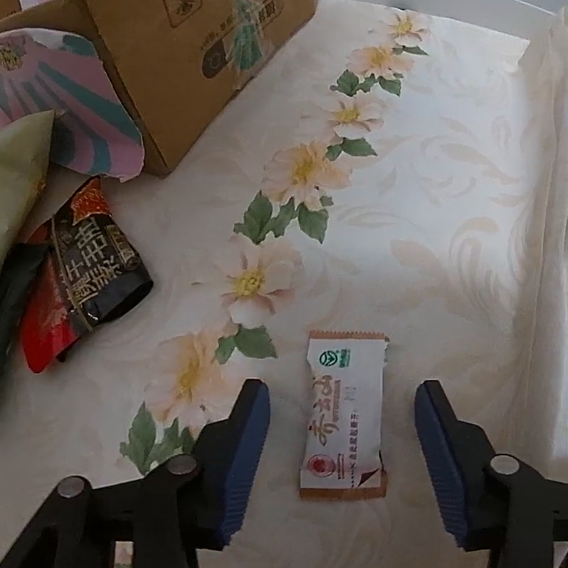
The small white-and-orange sachet measures 0.9 in across.
As the crow flies, the small white-and-orange sachet located at (x=345, y=418) to the cardboard box located at (x=207, y=10) is 6.9 in.
